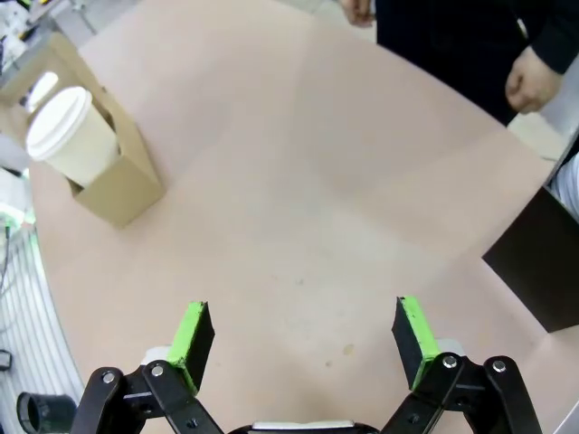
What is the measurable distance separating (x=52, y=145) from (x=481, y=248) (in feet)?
1.450

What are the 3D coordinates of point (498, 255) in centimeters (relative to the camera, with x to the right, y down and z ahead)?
(18.8, 2.8, 25.6)

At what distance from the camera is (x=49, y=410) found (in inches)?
15.46

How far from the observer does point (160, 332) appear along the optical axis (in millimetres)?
331

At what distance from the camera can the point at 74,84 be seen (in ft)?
1.003

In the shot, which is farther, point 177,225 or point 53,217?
point 53,217

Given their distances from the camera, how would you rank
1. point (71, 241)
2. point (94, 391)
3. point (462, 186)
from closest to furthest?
point (94, 391)
point (462, 186)
point (71, 241)

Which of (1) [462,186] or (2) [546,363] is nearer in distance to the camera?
(2) [546,363]

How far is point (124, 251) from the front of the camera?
1.260ft

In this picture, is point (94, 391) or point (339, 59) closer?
point (94, 391)

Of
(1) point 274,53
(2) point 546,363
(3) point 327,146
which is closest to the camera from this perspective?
(2) point 546,363

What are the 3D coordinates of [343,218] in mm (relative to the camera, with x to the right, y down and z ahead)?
(55, -6, 336)

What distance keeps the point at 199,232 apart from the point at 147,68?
1.294 feet

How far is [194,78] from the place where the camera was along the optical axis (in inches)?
19.28

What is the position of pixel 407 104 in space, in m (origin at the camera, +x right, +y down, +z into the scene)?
(0.147, -0.150, 0.377)

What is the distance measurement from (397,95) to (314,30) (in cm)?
20.1

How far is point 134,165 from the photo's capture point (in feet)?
1.142

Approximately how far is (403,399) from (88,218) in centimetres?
46.3

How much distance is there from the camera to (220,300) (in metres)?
0.330

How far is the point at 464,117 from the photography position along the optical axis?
1.155 ft

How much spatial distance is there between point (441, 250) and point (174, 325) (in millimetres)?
287

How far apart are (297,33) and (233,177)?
11.26 inches

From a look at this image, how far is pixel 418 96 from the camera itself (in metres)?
0.378
